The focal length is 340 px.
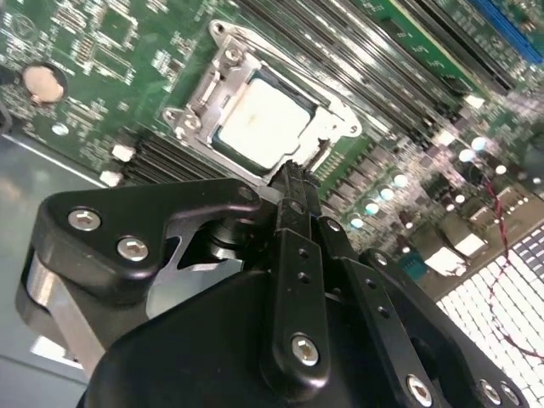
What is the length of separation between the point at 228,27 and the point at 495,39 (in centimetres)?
14.1

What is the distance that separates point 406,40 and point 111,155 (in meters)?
0.182

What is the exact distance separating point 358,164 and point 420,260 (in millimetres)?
95

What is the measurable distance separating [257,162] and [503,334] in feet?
0.553

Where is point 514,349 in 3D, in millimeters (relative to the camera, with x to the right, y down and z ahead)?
(129, 78, 176)

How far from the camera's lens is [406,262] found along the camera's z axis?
255mm

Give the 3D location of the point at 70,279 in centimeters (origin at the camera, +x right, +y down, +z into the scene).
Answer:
(-4.0, 1.5, 6.7)

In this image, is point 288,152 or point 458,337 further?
point 288,152

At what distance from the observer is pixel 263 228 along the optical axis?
0.373 ft

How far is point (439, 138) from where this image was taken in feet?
0.614

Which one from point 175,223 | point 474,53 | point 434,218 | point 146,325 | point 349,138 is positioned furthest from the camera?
point 434,218

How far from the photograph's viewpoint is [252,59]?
0.579ft

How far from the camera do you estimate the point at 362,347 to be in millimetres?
76

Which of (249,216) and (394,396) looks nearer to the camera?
(394,396)

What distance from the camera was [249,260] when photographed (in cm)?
11.2

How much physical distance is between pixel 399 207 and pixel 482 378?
163 mm

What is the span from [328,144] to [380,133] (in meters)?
0.033

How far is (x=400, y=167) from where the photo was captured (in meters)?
0.216

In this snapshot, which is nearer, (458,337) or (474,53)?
(458,337)

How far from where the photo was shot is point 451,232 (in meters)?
0.224

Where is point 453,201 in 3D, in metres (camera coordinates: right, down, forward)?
(0.120, 0.000, 0.219)

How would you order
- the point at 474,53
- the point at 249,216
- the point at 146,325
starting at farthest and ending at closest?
the point at 474,53 > the point at 249,216 > the point at 146,325

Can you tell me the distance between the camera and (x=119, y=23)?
17.3 cm
